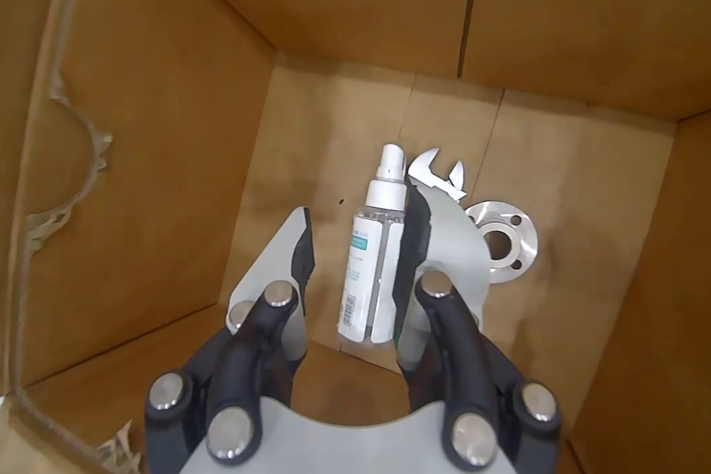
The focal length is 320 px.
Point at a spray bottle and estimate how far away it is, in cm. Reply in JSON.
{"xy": [368, 268], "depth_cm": 20.0}
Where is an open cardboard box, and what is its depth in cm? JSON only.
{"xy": [144, 74], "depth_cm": 15.9}
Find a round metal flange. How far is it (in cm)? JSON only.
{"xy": [512, 238], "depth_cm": 20.4}
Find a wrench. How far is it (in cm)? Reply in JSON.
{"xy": [426, 170], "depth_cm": 22.6}
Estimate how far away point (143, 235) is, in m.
0.19
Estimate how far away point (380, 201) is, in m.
0.20
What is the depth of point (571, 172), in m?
0.21
